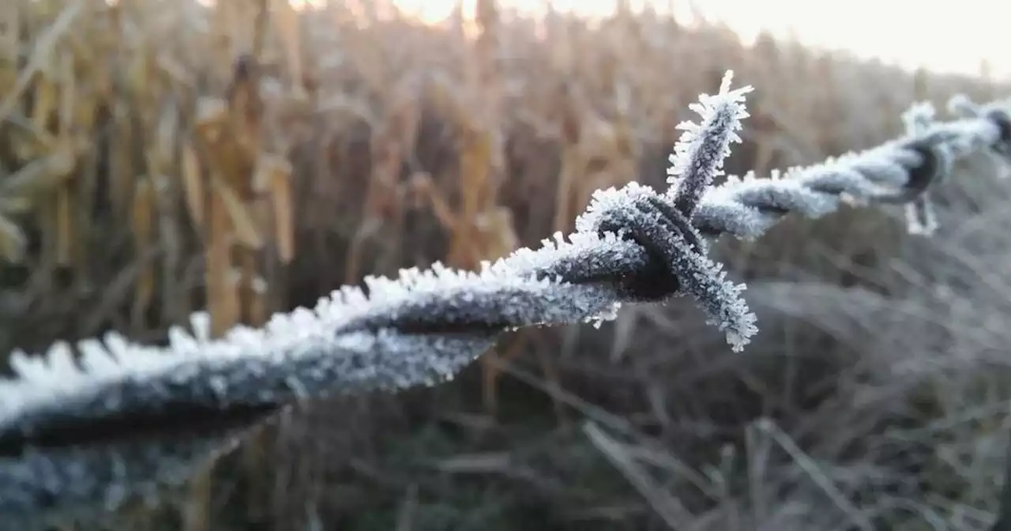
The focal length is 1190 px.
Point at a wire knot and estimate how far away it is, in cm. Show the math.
Pixel: (670, 257)
Opposite edges: (603, 190), (749, 336)
Span in pixels = √((749 - 603)² + (336 - 190)²) = 206 px
Physical span ≈ 2.5 cm
Distance from the camera = focal length · physical span / span in pixels = 1190 · 2.5 / 206 = 14.4 cm
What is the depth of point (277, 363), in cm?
11.3
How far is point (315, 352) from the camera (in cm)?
11.6
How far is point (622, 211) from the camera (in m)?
0.144
